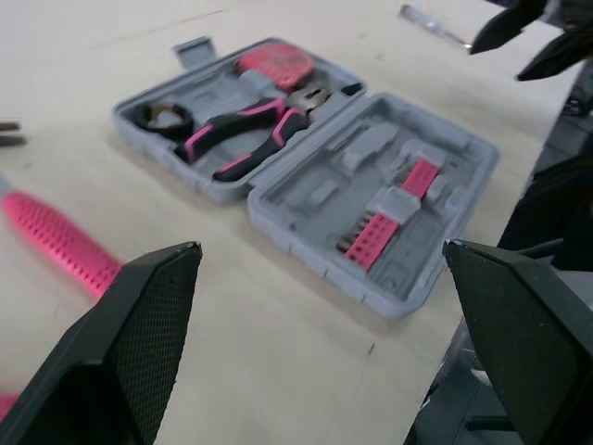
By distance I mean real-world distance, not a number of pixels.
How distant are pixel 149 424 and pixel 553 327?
75mm

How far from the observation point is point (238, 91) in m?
0.31

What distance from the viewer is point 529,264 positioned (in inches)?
2.93

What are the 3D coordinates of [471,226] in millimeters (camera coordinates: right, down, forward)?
(131, 2, 261)

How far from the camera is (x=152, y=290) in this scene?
7.0cm

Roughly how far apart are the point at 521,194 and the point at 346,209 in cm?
16.3

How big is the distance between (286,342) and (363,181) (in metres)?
0.13

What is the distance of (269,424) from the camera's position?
0.16m

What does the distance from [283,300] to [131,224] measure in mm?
105

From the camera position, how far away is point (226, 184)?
0.761 ft

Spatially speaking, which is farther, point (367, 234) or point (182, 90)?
point (182, 90)

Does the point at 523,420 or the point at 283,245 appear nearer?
the point at 523,420

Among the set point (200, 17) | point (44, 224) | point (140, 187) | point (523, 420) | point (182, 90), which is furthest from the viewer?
point (200, 17)

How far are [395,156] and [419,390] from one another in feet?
0.58

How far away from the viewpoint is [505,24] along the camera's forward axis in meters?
0.33

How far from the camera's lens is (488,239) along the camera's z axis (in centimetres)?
25.8

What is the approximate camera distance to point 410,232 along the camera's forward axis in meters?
0.24

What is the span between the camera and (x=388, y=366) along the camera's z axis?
0.615ft

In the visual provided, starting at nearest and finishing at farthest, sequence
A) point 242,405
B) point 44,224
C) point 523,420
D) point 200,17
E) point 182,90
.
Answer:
point 523,420, point 242,405, point 44,224, point 182,90, point 200,17

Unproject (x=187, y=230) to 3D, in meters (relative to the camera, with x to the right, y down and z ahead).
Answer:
(-0.064, 0.004, 0.225)

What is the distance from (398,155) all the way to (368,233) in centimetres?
10.2

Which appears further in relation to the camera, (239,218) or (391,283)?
(239,218)

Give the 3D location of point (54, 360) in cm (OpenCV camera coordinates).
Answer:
(-3.7, 2.1, 5.7)
